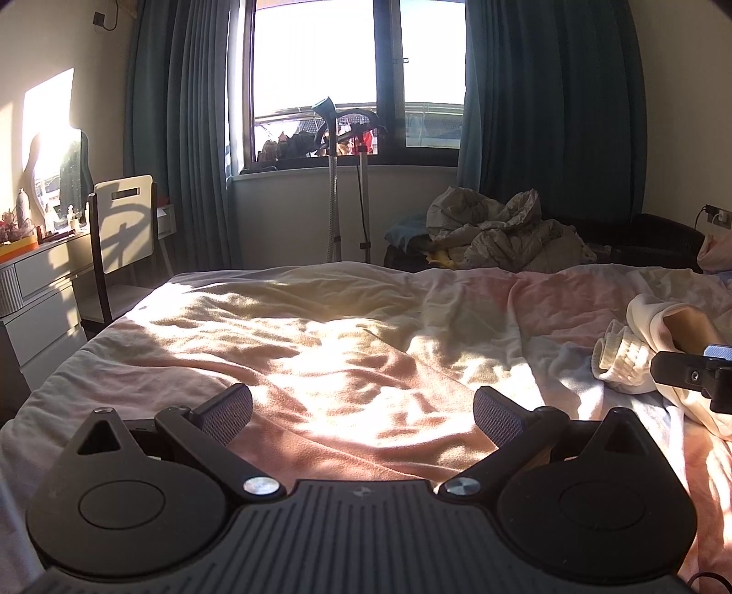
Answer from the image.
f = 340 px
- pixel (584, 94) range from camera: 1.30 m
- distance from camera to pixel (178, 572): 0.04 m
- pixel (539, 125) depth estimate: 1.40 m
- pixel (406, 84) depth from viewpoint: 1.58 m
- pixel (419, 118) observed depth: 1.66 m
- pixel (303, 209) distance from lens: 1.70 m
